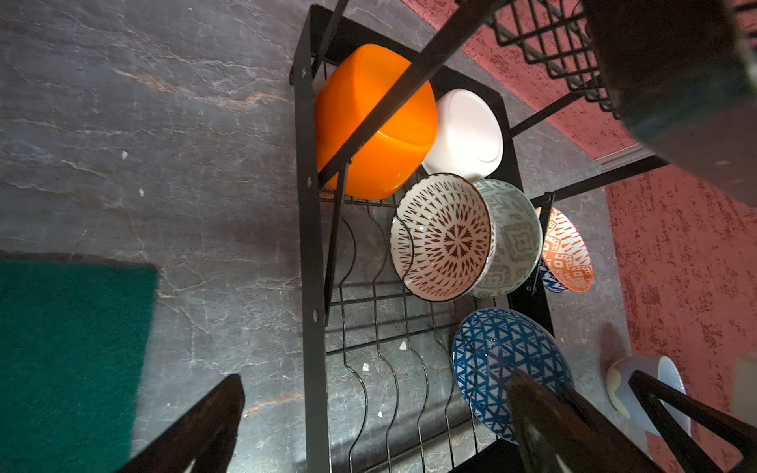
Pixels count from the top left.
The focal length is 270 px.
TCP vertical move in camera frame for the plain white bowl at <466, 131> ... up
TCP vertical move in camera frame for the plain orange bowl at <401, 156> ... up
gripper advance to level with the plain white bowl at <466, 131> (centimeters) ... 25.0
end effector approach offset of the maroon-patterned bowl at <442, 241> (centimeters) ... 19.9
viewer distance to the grey-green bowl at <515, 241> (centimeters) ... 30.0
the plain orange bowl at <401, 156> distance along gripper axis (centimeters) ... 15.9
hand lateral shift for the maroon-patterned bowl at <442, 241> (centimeters) ... 7.8 to the right
side offset from the fingertips to the grey-green bowl at <515, 241> (centimeters) ... 16.1 to the right
